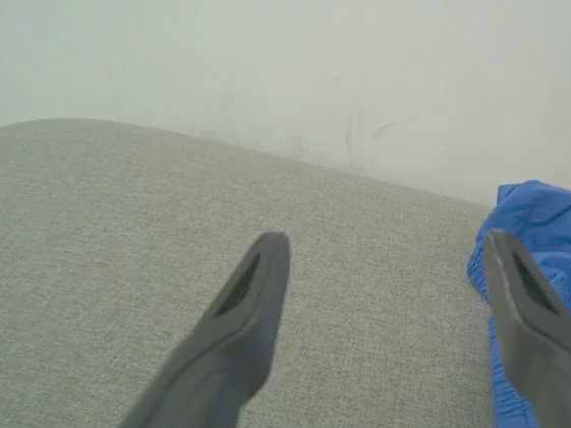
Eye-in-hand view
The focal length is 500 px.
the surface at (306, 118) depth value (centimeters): 57.9
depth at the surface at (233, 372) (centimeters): 8.2
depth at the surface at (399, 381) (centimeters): 23.9
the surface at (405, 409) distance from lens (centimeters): 22.7
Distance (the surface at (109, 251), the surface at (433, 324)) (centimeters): 18.5
